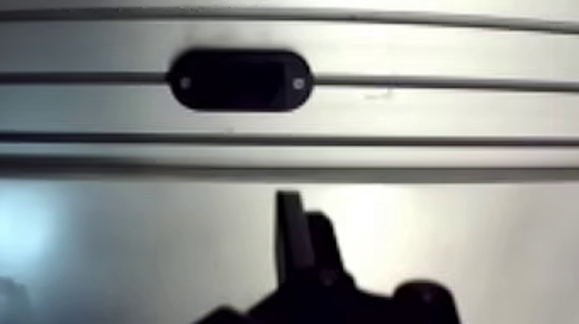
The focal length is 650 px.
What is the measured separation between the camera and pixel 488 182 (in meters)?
0.525

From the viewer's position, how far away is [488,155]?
525 mm

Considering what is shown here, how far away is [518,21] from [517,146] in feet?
0.354

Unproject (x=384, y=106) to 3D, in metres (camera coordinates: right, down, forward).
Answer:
(0.073, -0.043, 0.497)

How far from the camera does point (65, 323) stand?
1.848 ft

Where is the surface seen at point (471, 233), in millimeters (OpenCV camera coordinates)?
(157, 62, 547)

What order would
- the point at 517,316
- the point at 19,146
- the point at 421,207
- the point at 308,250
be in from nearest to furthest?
the point at 308,250 < the point at 19,146 < the point at 421,207 < the point at 517,316

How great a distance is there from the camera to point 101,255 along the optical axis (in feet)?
1.737

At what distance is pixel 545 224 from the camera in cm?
55.0

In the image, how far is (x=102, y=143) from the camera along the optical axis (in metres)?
0.496

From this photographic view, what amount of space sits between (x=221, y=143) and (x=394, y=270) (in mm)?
190

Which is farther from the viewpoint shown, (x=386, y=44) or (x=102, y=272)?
(x=102, y=272)

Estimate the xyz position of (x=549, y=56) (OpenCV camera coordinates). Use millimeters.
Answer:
(209, -82, 487)

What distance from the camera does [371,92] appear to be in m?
0.491

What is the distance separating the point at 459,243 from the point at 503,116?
118 mm

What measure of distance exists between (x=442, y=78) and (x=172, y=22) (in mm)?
209

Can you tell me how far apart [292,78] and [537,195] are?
0.239 metres

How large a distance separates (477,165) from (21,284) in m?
0.409

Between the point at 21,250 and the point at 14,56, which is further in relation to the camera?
the point at 21,250

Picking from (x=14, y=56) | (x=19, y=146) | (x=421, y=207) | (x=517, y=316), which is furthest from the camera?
(x=517, y=316)

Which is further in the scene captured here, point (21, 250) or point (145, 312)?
point (145, 312)

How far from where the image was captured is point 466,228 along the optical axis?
1.784 feet

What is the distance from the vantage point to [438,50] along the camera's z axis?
0.479 metres
